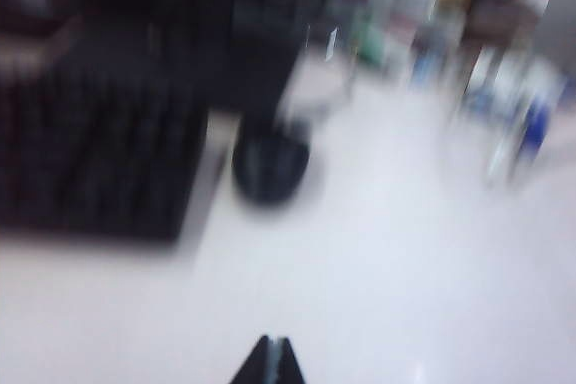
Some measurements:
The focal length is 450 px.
1. Fingertips: closer than 10 centimeters to the black mouse at 272,164?
Options: No | Yes
No
